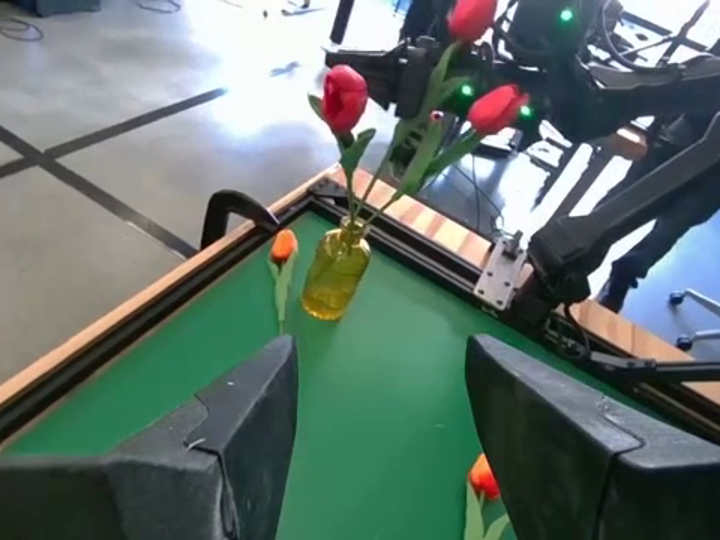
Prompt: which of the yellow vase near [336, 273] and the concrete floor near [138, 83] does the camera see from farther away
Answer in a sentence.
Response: I'd go with the concrete floor.

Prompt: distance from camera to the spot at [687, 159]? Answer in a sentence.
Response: That's 0.59 m.

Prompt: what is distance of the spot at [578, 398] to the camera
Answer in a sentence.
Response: It's about 0.07 m away.

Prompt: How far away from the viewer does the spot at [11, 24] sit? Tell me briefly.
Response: Maybe 2.61 m.

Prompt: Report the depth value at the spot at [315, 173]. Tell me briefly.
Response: Maybe 2.52 m.

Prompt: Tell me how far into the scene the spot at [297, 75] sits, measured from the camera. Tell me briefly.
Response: Looks like 3.36 m.

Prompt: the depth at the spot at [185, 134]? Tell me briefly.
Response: Looks like 2.37 m.

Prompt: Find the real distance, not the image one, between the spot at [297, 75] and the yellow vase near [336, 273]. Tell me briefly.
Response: About 3.14 m, straight-line.

